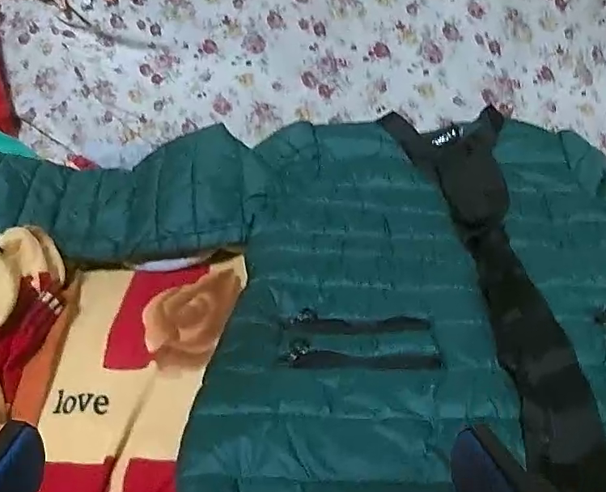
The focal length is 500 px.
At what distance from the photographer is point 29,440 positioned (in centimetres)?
9.0

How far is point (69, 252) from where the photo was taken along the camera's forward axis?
50.8 centimetres

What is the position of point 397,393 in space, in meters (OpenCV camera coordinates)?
(0.061, 0.092, 0.302)

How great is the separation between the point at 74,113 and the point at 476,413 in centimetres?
70.8

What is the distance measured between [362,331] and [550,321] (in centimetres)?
15.4

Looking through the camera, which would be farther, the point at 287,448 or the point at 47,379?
the point at 47,379

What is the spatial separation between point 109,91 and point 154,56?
3.56 inches

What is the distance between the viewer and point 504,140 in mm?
601

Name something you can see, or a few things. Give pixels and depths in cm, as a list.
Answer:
- dark green quilted jacket (351, 332): 36.6 cm
- floral sheet (375, 8): 66.5 cm

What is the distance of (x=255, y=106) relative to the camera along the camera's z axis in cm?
69.3

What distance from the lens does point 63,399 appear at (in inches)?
13.98

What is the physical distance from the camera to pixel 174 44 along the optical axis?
2.366 ft

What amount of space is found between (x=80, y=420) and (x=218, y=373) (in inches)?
4.73

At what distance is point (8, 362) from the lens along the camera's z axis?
0.37 m

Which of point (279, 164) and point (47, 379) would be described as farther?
point (279, 164)

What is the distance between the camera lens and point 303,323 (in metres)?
0.37

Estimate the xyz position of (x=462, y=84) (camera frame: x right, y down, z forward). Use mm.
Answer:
(230, -232, 665)

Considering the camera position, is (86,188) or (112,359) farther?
(86,188)
